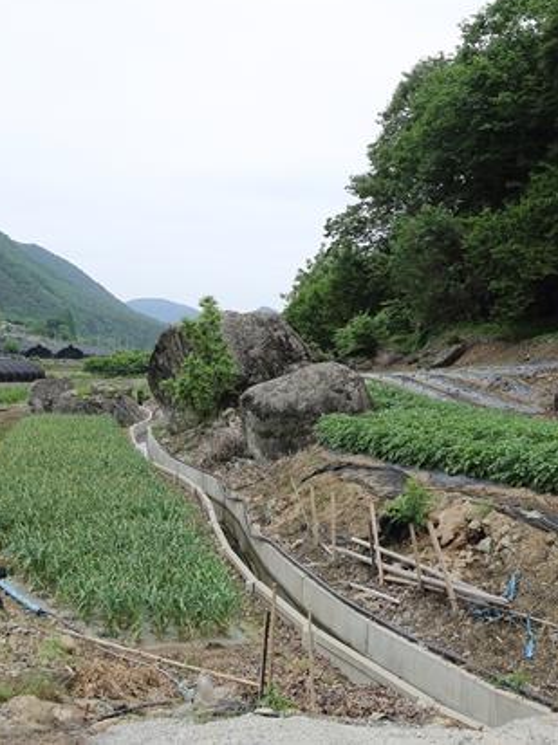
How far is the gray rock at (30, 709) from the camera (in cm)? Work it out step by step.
Opposite edges: (4, 704), (55, 720)
Actual span ~ 22.8 cm
Span in the image = sqrt((55 - 4)**2 + (720 - 704)**2) = 53 px
Focal length ~ 780 px
Depth = focal length * actual span / span in the image = 780 * 22.8 / 53 = 335.5 cm
